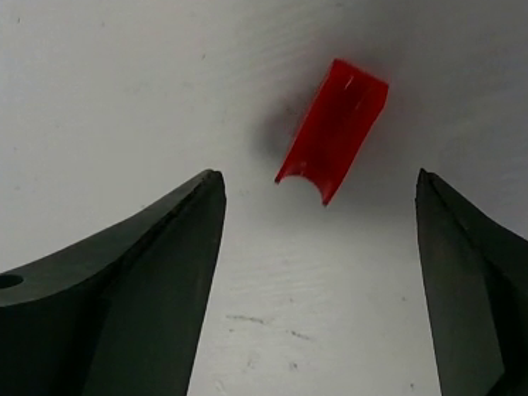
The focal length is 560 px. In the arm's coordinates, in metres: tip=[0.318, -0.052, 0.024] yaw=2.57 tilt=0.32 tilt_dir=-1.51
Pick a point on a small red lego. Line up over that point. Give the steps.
Small red lego: at (350, 99)
Going straight down, the gripper lands at: (319, 184)
Offset right in the picture ~ 0.007 m
Offset up in the picture ~ 0.022 m
Picture right, in the arm's axes = (cos(yaw), sin(yaw)) = (cos(2.57), sin(2.57)) = (-0.841, 0.541)
Picture up, in the arm's axes = (-sin(yaw), cos(yaw)) = (-0.541, -0.841)
Move = offset right * picture right + offset up * picture up = 0.007 * (-0.841, 0.541) + 0.022 * (-0.541, -0.841) = (-0.018, -0.015) m
New position = tip + move = (0.318, -0.052) + (-0.018, -0.015) = (0.300, -0.067) m
Length of the move = sqrt((-0.018)**2 + (-0.015)**2) = 0.023 m
Lined up to begin with (within 0.02 m)? 0.023 >= 0.02, so no
